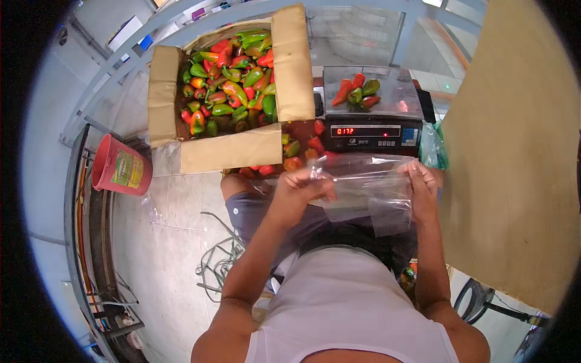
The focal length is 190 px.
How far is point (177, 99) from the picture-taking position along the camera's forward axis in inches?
17.40

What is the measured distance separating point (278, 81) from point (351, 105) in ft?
0.89

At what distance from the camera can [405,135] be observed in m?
0.58

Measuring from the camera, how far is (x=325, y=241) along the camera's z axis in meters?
0.45

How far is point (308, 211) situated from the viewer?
0.45 m

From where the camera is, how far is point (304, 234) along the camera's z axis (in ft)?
1.49

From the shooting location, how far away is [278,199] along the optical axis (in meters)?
0.30

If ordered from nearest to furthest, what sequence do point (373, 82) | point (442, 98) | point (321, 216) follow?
point (321, 216) → point (373, 82) → point (442, 98)

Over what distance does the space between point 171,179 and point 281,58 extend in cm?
141.4

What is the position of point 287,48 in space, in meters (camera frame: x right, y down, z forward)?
(-0.047, -0.277, 0.350)

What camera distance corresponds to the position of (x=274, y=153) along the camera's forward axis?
394 millimetres

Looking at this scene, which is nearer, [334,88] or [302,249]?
[302,249]

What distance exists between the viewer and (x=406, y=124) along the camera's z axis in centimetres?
55.9

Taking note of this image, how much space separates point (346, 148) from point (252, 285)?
0.49 metres

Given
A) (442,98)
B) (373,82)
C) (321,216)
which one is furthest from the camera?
(442,98)

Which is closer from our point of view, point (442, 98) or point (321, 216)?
point (321, 216)

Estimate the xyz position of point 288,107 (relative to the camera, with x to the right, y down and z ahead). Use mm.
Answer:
(-42, -141, 389)

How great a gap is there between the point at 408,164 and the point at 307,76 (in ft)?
0.89

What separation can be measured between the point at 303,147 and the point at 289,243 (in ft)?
1.05

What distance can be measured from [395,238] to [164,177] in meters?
1.68

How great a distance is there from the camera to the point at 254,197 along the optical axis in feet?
1.78

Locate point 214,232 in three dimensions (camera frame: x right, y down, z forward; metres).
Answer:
(-0.612, 0.397, 1.055)
